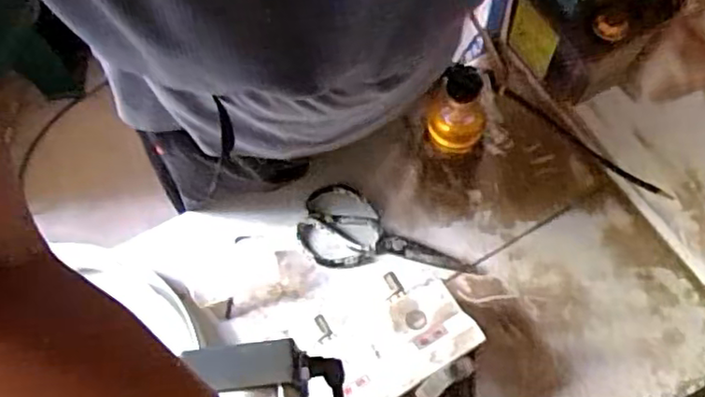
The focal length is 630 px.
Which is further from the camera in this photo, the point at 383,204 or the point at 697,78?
the point at 383,204

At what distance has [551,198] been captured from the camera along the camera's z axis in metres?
0.847

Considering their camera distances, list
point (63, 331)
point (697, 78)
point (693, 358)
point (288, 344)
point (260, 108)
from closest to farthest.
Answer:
point (63, 331)
point (288, 344)
point (260, 108)
point (697, 78)
point (693, 358)

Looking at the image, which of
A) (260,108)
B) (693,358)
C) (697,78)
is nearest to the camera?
(260,108)

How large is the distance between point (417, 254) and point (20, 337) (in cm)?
62.4

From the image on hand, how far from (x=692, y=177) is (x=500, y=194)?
0.766 feet

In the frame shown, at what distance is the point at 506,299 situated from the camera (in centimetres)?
79.6

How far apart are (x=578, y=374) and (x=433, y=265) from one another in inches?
8.47

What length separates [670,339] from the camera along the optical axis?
76.4cm

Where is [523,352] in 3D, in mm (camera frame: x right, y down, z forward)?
(208, 187, 767)

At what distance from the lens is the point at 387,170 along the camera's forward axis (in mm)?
876

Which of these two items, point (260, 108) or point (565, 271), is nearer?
point (260, 108)

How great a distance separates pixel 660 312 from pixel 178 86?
667 millimetres

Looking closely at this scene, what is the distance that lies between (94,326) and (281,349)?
0.174 metres

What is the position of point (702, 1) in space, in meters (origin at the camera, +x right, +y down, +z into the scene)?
(0.324, -0.182, 0.580)

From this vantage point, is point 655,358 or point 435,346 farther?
point 655,358

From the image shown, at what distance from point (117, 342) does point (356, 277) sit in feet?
1.906

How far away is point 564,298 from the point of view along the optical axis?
792mm

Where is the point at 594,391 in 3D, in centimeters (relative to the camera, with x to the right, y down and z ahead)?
(28.7, 22.9, 74.8)

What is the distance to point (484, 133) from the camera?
2.915 ft

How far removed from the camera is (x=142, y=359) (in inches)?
9.44

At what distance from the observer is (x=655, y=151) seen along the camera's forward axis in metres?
0.752

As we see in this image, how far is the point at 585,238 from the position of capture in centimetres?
82.3
